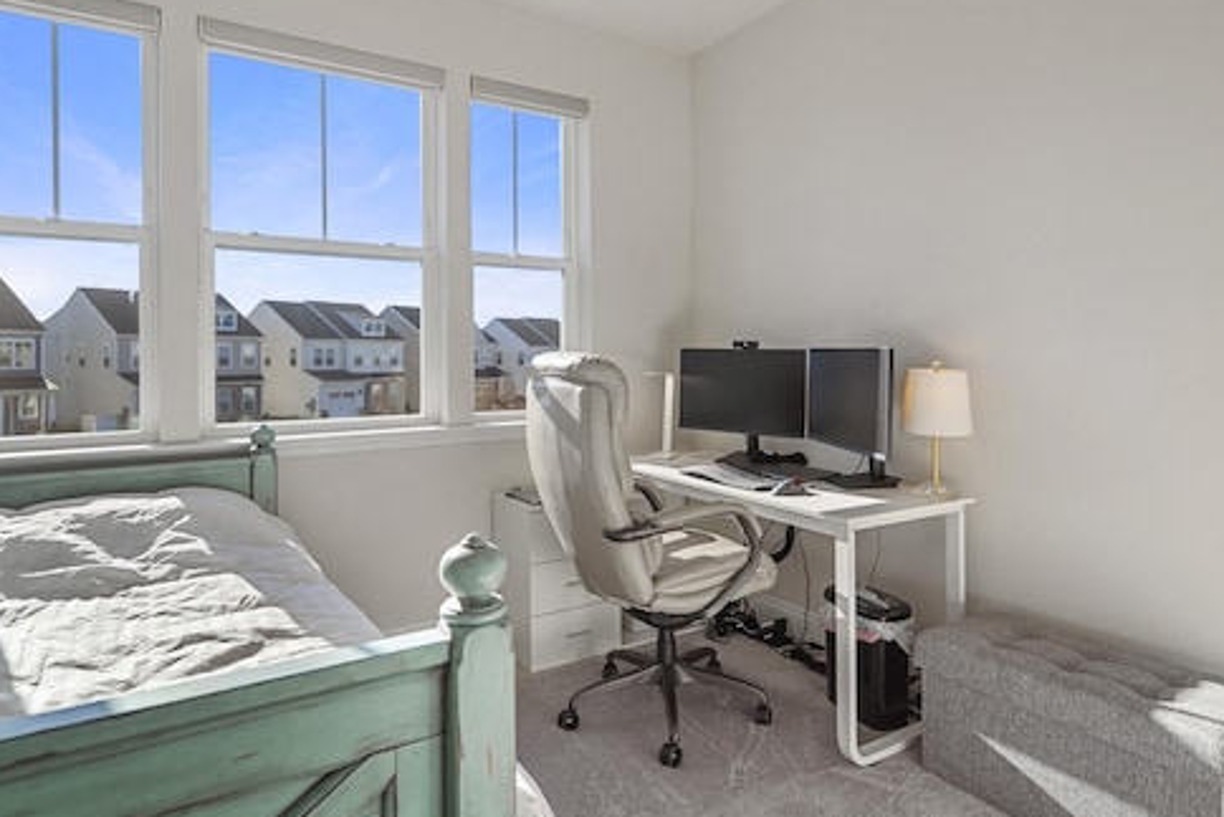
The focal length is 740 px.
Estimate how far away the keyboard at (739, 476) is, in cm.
277.5
